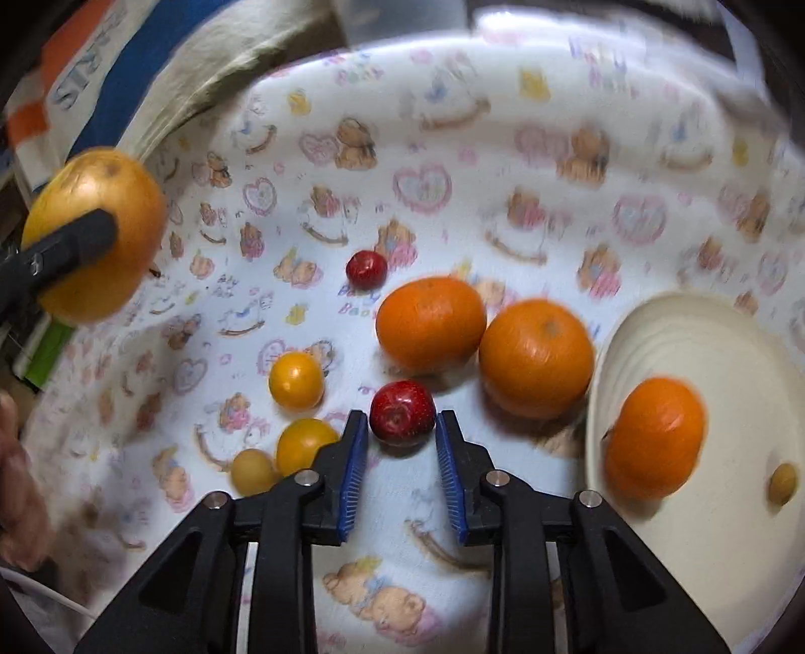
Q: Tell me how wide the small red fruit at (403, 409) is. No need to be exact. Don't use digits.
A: Twenty-six millimetres.
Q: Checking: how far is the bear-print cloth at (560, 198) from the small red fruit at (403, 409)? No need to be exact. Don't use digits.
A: One hundred thirty-nine millimetres.
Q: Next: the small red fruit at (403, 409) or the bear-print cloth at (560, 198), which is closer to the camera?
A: The small red fruit.
